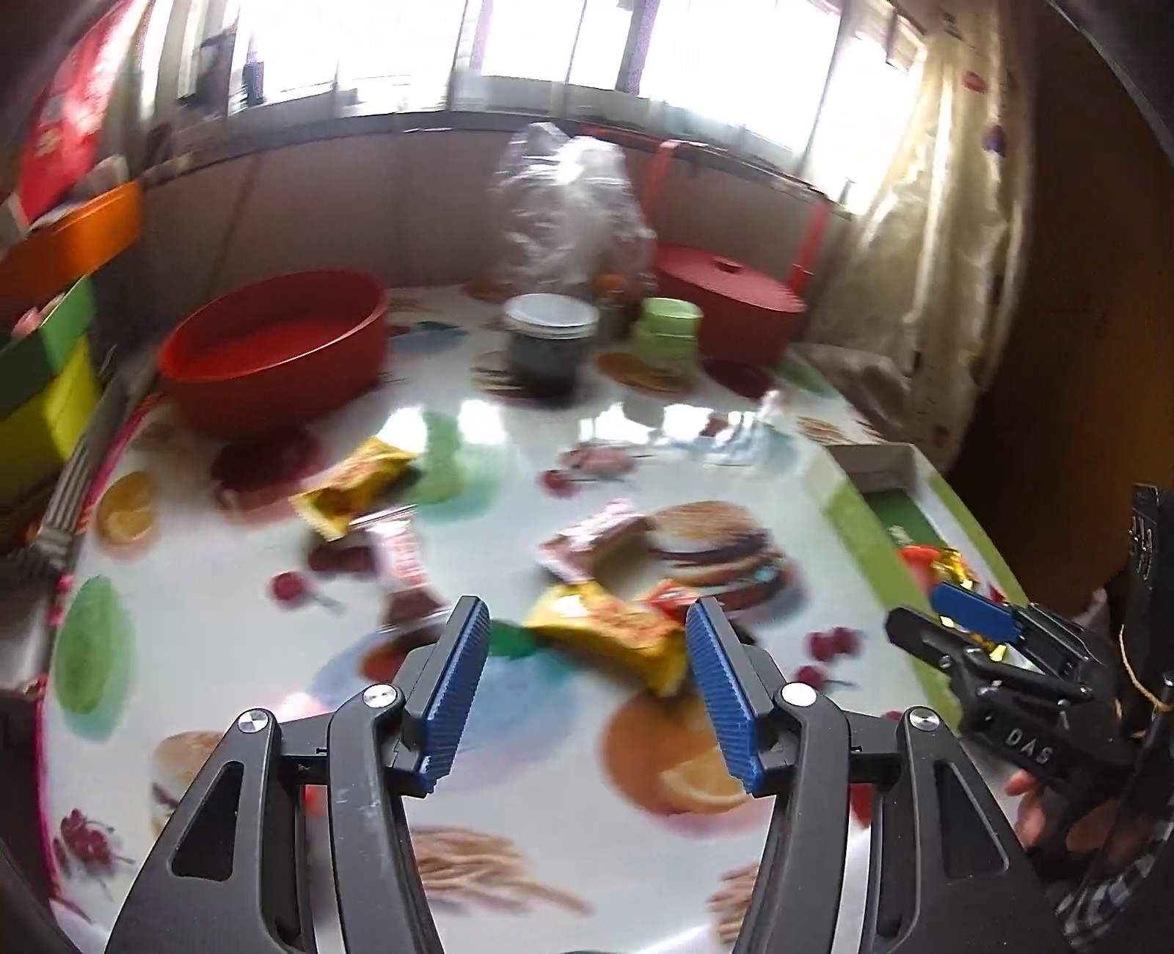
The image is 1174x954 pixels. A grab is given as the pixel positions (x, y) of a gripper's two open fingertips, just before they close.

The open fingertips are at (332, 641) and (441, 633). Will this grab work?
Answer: No

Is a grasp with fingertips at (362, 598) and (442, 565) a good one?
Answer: Yes

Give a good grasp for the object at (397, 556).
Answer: [[365, 588], [443, 571]]

